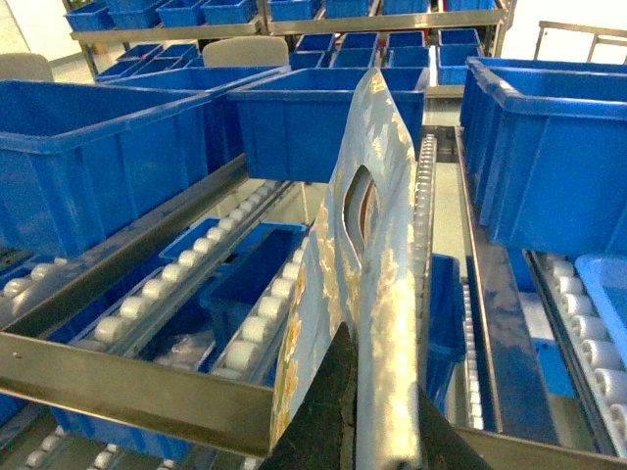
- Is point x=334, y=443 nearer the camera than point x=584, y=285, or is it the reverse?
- point x=334, y=443
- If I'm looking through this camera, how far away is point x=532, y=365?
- 12.1 inches
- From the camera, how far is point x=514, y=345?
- 12.9 inches
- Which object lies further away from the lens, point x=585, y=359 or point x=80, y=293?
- point x=80, y=293
